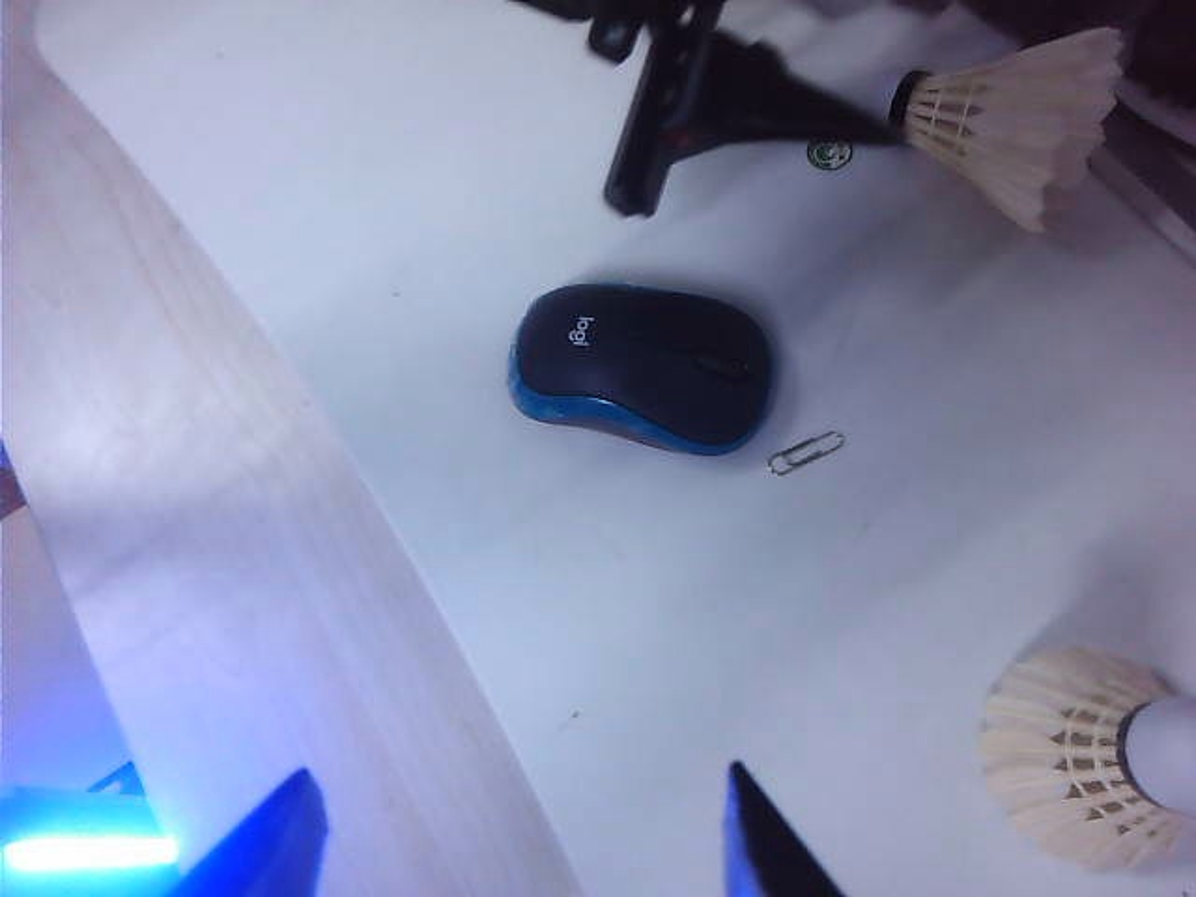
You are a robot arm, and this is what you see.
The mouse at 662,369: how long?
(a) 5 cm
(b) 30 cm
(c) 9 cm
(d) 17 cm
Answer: c
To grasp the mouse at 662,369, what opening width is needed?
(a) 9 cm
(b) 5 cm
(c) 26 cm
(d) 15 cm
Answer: b
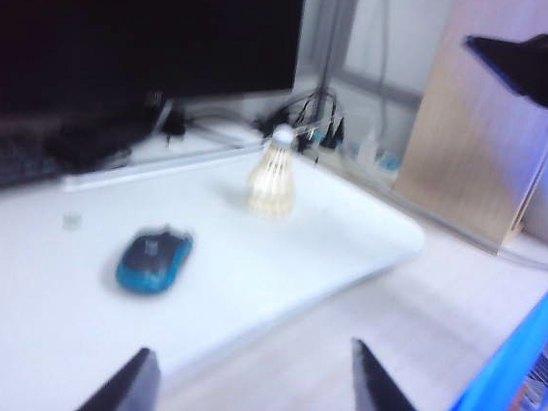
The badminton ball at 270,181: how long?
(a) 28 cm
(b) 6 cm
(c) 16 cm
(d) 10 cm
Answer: d
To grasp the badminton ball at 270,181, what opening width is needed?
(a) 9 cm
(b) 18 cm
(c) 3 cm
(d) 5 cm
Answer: d
